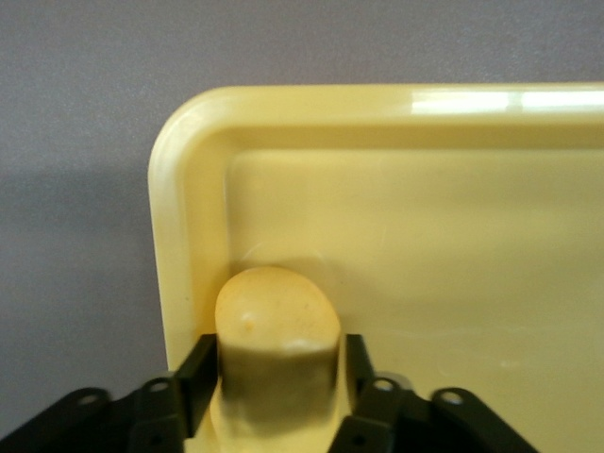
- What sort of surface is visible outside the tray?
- A plain grey surface
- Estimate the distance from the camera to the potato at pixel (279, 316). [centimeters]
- ~15.2 cm.
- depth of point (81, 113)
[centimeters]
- ~17.8 cm.
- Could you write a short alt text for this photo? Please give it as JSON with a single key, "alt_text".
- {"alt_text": "A black two-fingered gripper around a smooth, pale yellow, rounded object in the corner of a yellow tray on a grey surface"}
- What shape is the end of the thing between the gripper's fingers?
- Rounded, like a dome
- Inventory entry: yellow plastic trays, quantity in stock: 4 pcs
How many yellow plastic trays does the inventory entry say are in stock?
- The entry lists 4 pcs in stock.
